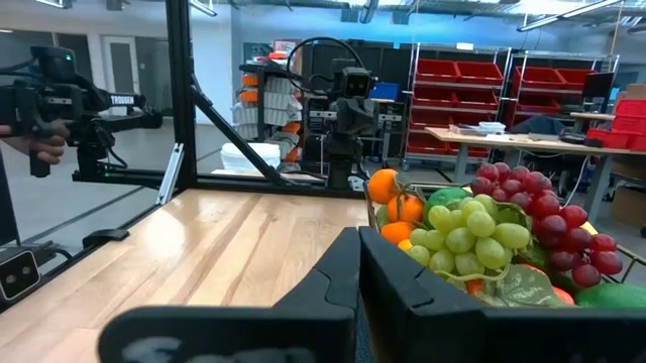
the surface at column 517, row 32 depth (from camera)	198 inches.
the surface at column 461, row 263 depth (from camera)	9 inches.
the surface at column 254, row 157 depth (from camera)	30 inches.
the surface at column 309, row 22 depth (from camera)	212 inches.
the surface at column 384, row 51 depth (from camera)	181 inches.
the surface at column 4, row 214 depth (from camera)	79 inches.
